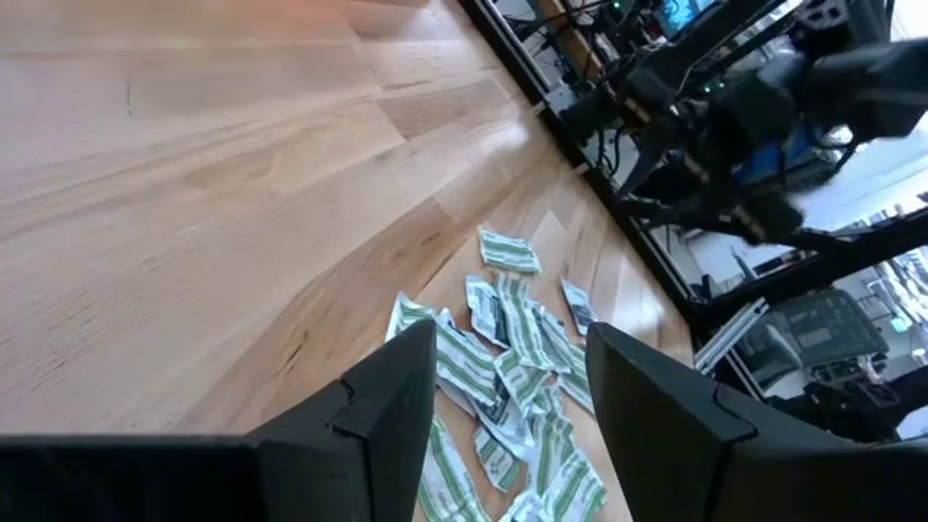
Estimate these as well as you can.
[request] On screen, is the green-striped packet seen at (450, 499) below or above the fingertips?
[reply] In the picture, the green-striped packet seen at (450, 499) is below the fingertips.
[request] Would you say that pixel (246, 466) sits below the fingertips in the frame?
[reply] Yes.
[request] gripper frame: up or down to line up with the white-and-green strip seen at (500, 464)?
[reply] Shift down.
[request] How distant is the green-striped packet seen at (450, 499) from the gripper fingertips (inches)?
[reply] It's 5.9 in.
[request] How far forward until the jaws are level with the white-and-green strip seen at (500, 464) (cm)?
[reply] Roughly 11.2 cm.
